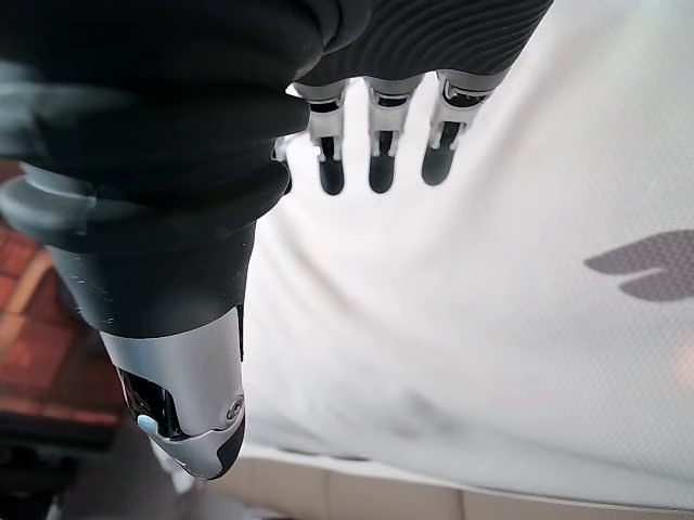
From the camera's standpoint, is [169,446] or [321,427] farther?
[321,427]

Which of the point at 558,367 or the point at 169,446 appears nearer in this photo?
the point at 169,446

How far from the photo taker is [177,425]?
3.03 inches

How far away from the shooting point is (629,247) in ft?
0.576

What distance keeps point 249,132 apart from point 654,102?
0.787 ft

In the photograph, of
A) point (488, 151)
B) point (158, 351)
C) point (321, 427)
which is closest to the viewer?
point (158, 351)

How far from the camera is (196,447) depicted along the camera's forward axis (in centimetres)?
8.3

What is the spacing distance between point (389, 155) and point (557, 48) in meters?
0.175

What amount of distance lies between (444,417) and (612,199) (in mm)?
167

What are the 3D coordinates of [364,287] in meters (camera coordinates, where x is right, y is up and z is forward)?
(0.028, -0.010, 0.294)

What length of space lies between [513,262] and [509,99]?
122 mm

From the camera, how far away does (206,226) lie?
0.056 meters

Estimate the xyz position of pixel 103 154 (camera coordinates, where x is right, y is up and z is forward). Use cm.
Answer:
(-3.0, 1.6, 4.5)

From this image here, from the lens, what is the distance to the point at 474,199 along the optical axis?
0.747 ft

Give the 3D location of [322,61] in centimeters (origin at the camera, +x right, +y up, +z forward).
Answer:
(-0.3, 5.8, 9.2)

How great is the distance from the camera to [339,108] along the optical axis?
13.4 centimetres

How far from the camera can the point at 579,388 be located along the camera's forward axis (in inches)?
7.40

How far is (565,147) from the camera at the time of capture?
20.7 cm

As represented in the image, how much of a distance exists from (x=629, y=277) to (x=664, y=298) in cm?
1.7

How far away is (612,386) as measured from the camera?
0.179m

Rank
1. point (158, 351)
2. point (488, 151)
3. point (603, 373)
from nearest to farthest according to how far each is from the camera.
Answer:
point (158, 351)
point (603, 373)
point (488, 151)

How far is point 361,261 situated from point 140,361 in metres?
0.248
